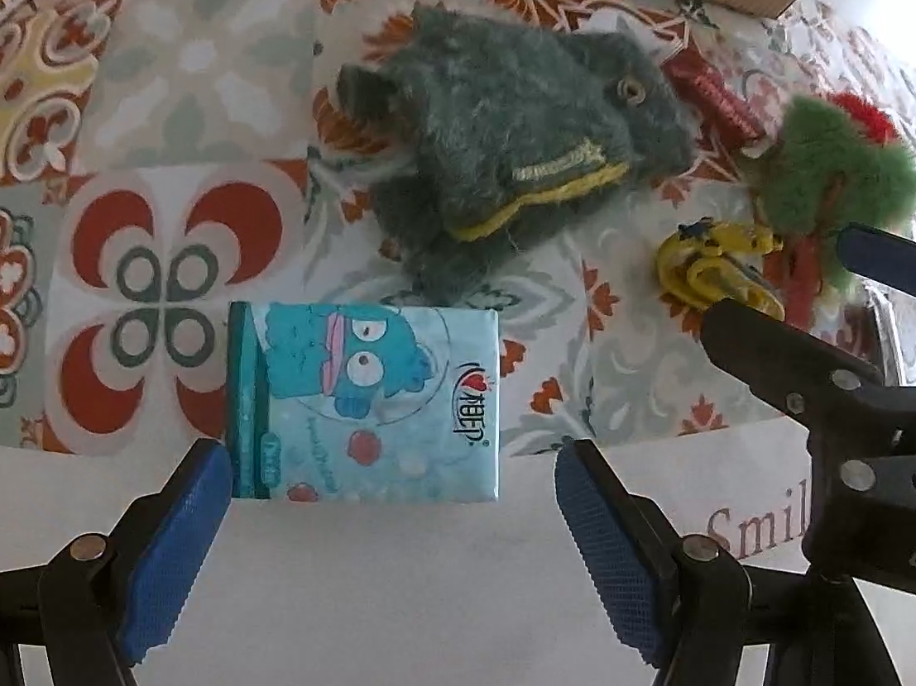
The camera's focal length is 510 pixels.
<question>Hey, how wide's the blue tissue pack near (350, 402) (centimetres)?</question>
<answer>Probably around 6.9 cm.</answer>
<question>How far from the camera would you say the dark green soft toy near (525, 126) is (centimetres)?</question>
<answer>Around 13.7 cm.</answer>
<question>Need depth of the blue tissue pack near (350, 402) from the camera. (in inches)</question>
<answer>About 4.9 in from the camera.</answer>
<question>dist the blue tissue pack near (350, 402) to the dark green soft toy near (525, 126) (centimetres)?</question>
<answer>I get 9.1 cm.</answer>
